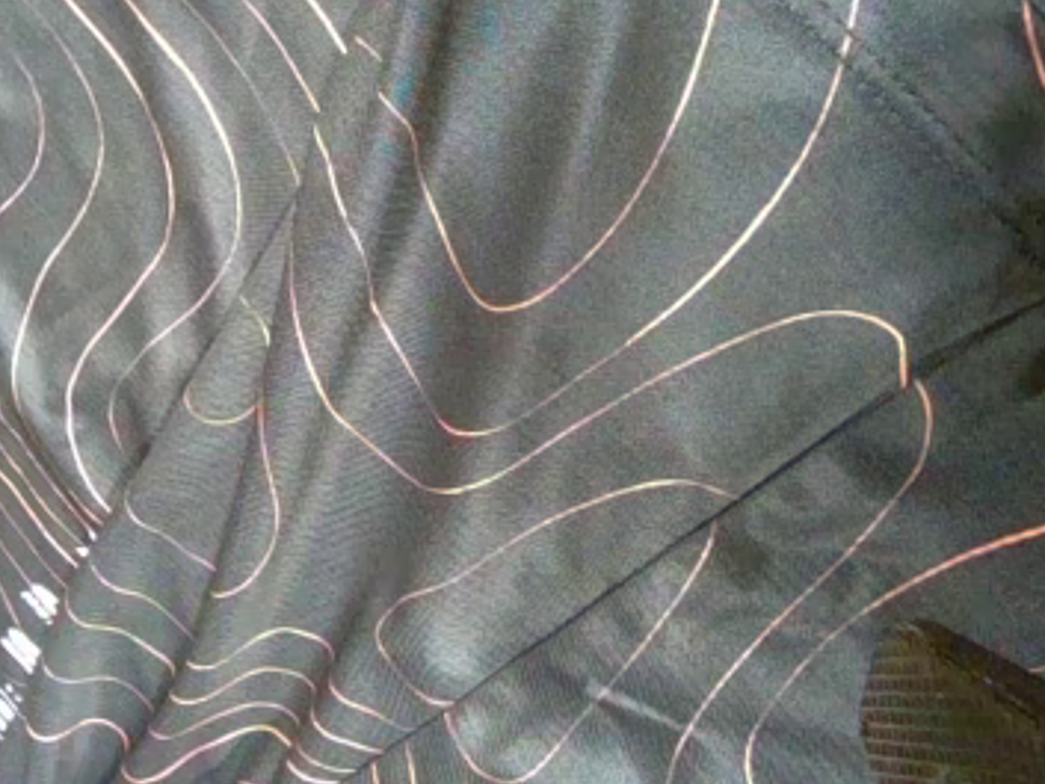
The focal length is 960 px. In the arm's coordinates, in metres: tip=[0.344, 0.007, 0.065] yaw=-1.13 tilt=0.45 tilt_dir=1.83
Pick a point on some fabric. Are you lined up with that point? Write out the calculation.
Fabric: at (475, 258)
Spot straight below the gripper: (616, 392)
Error right in the picture ≈ -0.026 m
Error up in the picture ≈ 0.020 m
Picture right, in the arm's axes = (cos(yaw), sin(yaw)) = (cos(-1.13), sin(-1.13)) = (0.427, -0.904)
Picture up, in the arm's axes = (-sin(yaw), cos(yaw)) = (0.904, 0.427)
Move = error right · picture right + error up · picture up = -0.026 · (0.427, -0.904) + 0.020 · (0.904, 0.427) = (0.007, 0.032) m
Target = tip + move = (0.344, 0.007) + (0.007, 0.032) = (0.351, 0.039) m
Length of the move = √(0.007² + 0.032²) = 0.033 m
Lined up (within 0.02 m)? 0.033 ≥ 0.02, so no
